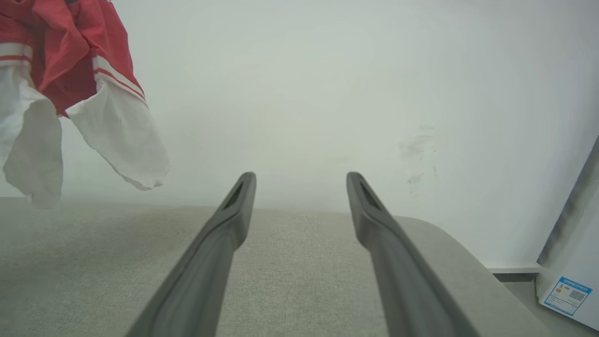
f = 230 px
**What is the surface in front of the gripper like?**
It is a flat, grey surface with a fine, speckled texture.

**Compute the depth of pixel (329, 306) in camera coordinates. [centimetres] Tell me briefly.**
In camera coordinates, pixel (329, 306) has a depth of 26.4 centimeters.

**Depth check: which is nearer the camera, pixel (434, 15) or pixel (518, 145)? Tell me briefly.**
Of pixel (434, 15) and pixel (518, 145), nearest the camera position is pixel (434, 15).

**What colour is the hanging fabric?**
The hanging fabric is red and white.

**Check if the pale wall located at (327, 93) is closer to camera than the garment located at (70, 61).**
No

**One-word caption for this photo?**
Gripper

